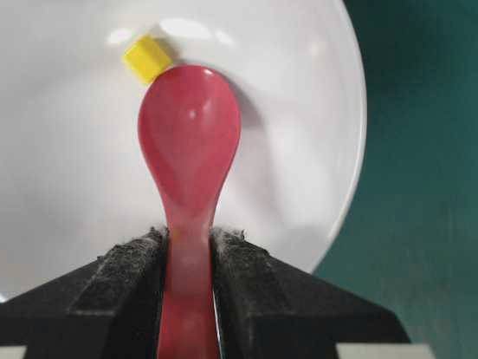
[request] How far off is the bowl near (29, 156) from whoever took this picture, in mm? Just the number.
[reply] 223
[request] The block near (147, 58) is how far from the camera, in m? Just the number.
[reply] 0.211
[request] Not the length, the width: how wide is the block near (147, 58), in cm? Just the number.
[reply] 1.4
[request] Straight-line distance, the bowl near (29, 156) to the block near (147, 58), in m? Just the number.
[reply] 0.061
